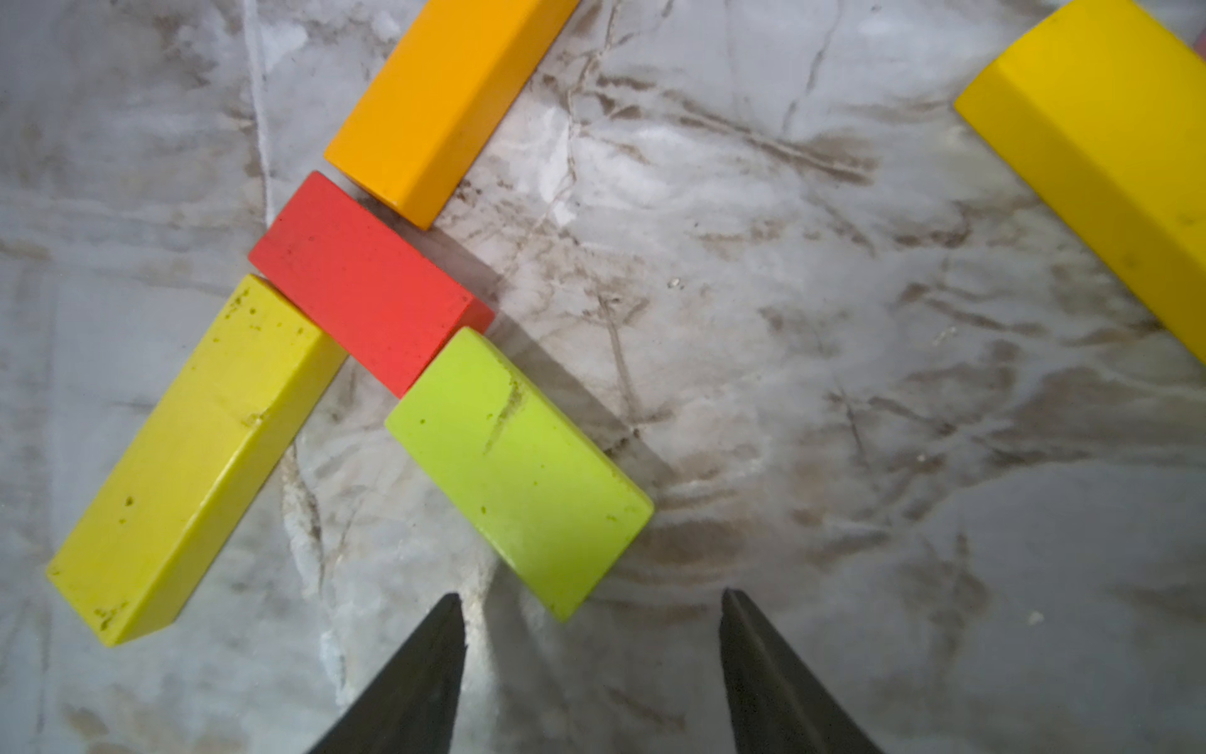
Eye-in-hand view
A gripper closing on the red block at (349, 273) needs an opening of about 1.1 inches.
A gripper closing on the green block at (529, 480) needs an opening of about 1.2 inches.
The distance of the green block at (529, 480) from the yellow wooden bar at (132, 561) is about 4.1 inches.
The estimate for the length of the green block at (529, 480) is 2.3 inches.
